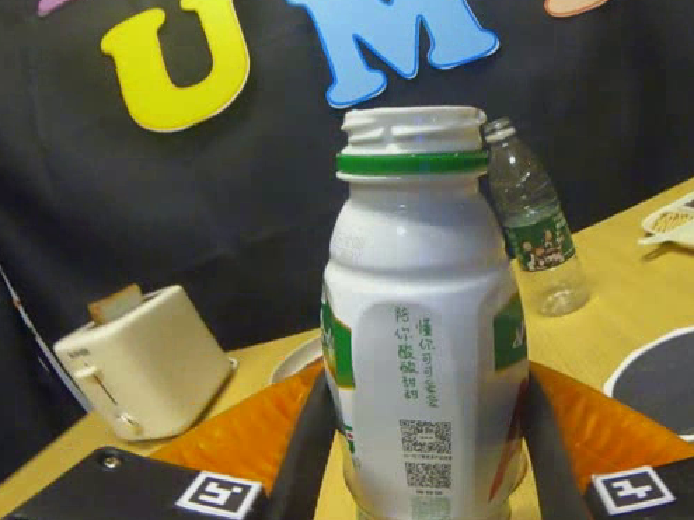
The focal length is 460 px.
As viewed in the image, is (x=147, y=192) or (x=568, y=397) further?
(x=147, y=192)

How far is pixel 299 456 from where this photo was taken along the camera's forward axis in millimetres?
99

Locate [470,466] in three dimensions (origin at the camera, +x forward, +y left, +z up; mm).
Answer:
(111, -30, -66)

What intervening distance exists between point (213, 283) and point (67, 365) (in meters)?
0.417

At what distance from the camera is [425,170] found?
3.75 inches

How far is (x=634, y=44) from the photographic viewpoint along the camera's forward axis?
692 millimetres

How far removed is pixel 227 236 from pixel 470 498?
766 mm

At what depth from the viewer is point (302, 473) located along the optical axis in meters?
0.097

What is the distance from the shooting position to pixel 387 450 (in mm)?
115

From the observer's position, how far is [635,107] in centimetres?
72.6

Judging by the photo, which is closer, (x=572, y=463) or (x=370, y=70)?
(x=572, y=463)

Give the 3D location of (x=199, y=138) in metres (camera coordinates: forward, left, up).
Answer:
(0.797, 0.280, 0.245)

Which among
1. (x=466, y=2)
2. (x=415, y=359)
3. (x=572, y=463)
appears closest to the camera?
(x=572, y=463)

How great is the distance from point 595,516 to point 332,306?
79 mm

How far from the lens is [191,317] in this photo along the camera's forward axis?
0.574m

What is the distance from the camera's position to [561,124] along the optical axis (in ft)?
2.467

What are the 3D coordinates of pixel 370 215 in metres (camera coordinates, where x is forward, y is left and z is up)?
(0.103, -0.005, 0.012)

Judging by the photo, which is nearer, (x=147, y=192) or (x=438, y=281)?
(x=438, y=281)

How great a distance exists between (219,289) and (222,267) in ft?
0.164

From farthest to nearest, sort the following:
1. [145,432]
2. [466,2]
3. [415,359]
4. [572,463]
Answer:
[466,2]
[145,432]
[415,359]
[572,463]

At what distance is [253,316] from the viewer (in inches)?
33.75

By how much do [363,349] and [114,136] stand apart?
88.4cm

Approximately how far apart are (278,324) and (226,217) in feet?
0.797
